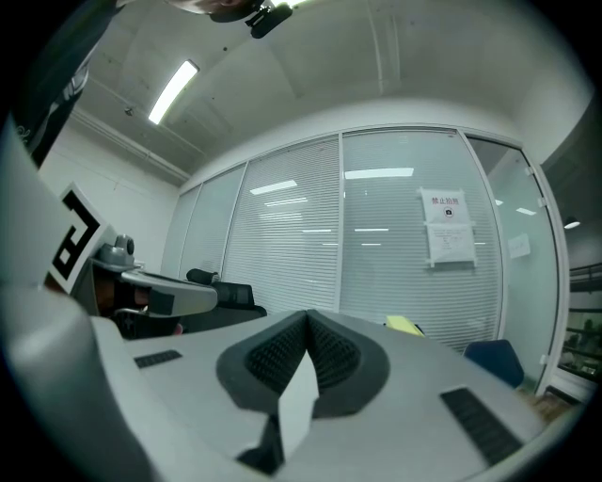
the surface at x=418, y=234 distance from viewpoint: 0.71 m
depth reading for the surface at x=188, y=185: 2.37 m
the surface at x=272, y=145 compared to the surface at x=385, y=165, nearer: The surface at x=385, y=165
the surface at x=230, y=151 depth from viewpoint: 1.89 m
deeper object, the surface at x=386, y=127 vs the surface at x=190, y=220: The surface at x=190, y=220
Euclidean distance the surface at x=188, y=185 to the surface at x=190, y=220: 1.16 m
